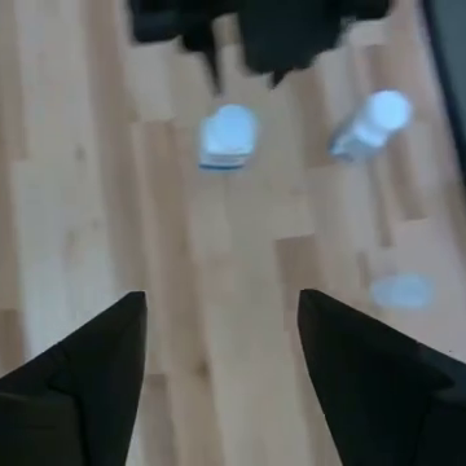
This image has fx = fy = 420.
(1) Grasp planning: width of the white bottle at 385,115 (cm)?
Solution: Approx. 4.2cm
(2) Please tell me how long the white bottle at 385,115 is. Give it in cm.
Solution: Approx. 8.6cm
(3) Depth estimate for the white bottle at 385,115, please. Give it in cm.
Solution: Approx. 38.9cm
